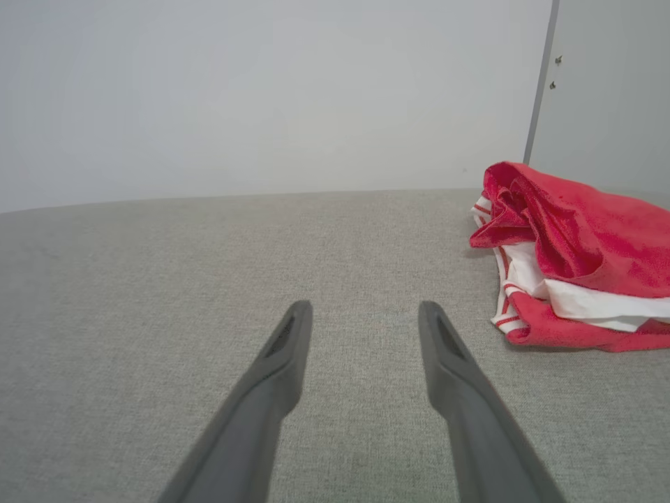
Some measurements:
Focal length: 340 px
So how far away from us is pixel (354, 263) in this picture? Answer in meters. It's roughly 0.29 m from the lens.
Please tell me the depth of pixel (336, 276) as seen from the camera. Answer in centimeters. Depth: 28 cm.
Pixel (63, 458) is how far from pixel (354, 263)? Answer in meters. Around 0.22 m.
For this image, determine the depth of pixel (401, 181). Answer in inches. About 25 in from the camera.
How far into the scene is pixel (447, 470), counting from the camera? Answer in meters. Roughly 0.16 m from the viewpoint.
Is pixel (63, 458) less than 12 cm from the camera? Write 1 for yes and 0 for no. 0
